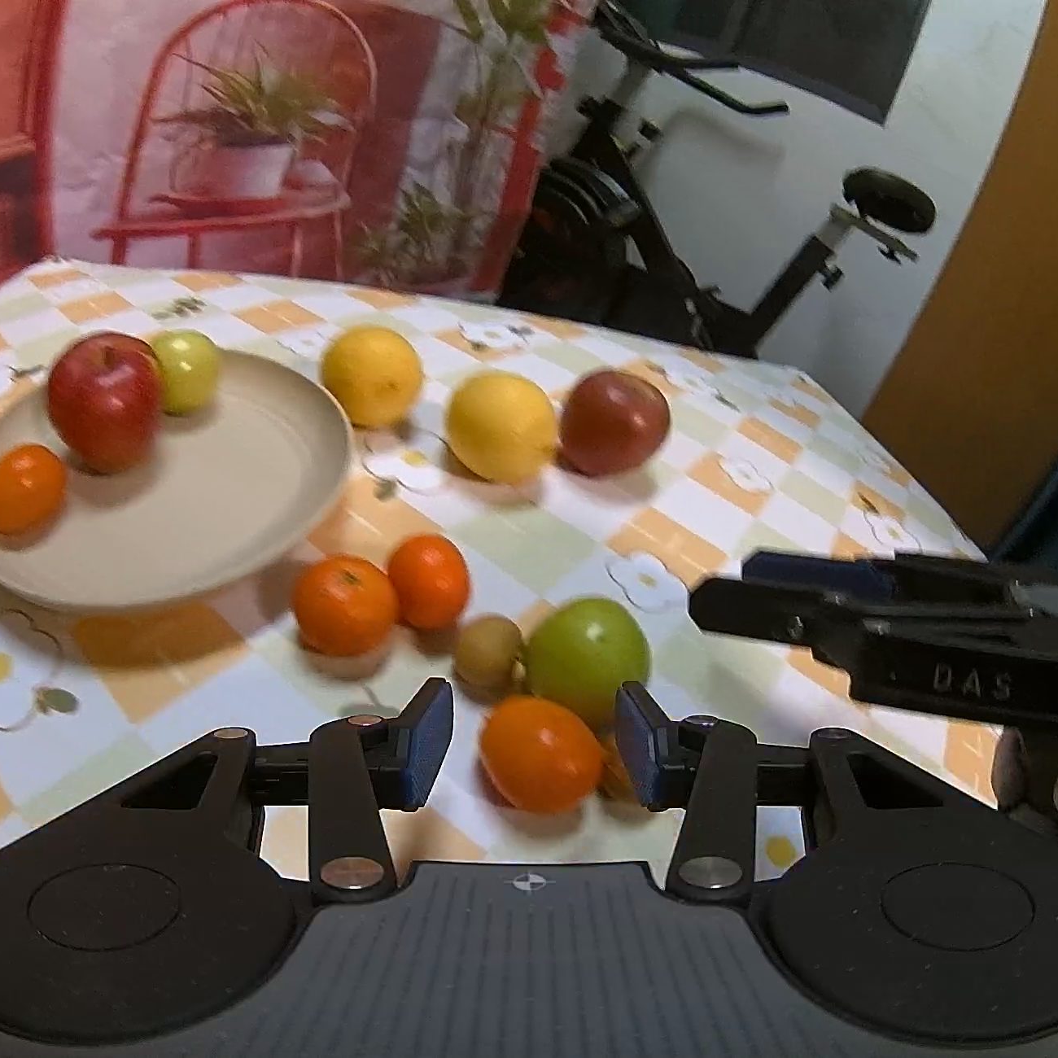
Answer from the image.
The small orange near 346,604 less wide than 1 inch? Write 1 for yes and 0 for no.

0

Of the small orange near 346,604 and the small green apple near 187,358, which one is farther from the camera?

small green apple

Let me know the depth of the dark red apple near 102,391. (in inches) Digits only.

8

